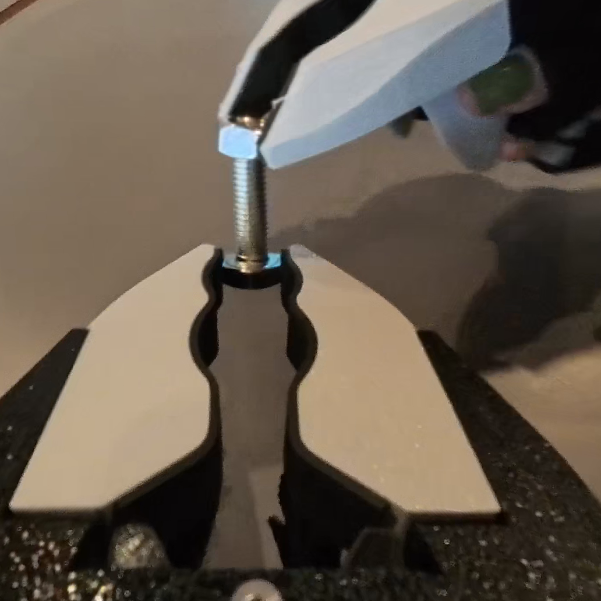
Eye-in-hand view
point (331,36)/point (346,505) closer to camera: point (346,505)
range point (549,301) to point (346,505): 16.3 centimetres
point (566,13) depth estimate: 10.1 centimetres
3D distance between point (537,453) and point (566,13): 8.9 centimetres
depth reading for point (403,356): 9.2 centimetres
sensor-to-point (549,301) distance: 20.0 centimetres
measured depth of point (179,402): 7.8 centimetres
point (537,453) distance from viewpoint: 7.6 centimetres
